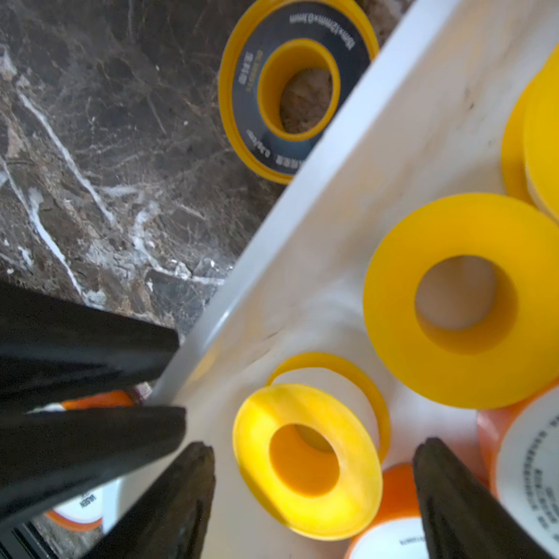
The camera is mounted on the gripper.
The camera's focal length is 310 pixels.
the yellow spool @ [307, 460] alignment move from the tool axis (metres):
left 0.003, then down 0.025
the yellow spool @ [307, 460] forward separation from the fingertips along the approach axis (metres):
0.017
